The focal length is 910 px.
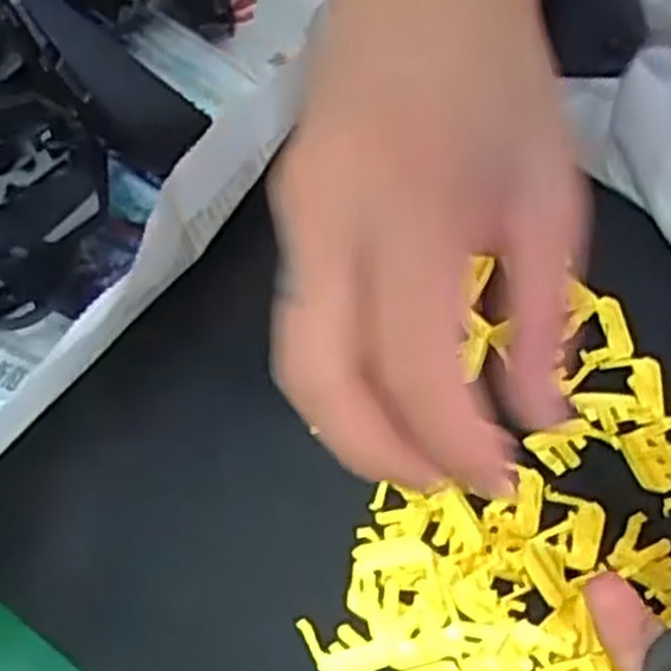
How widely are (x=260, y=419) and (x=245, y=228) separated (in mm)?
77

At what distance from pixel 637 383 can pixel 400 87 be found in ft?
0.608

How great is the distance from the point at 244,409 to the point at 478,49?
182mm

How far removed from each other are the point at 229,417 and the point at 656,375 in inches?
6.95

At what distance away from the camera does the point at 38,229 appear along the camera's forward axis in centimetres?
34.2

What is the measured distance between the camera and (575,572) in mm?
337

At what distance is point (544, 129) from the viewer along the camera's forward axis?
0.796 ft

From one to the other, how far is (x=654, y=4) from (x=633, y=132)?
52 millimetres

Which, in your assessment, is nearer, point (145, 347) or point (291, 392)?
point (291, 392)

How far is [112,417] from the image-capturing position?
1.176 feet

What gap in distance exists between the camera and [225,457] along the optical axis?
14.46 inches

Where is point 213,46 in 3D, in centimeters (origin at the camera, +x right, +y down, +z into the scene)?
(-5.6, -12.9, 45.1)

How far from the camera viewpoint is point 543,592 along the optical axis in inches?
12.94

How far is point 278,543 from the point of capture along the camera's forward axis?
1.164 feet

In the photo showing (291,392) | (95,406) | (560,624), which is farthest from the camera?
(95,406)

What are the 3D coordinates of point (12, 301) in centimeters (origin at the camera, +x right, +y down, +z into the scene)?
(-13.2, -1.1, 38.4)

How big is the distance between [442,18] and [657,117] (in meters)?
0.196

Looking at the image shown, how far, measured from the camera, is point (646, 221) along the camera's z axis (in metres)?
0.408

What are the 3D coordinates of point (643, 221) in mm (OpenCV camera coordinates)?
(135, -47, 408)

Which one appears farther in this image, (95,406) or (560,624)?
(95,406)

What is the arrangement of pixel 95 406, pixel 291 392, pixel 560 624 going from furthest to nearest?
pixel 95 406 > pixel 560 624 > pixel 291 392

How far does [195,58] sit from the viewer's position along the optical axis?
0.448m
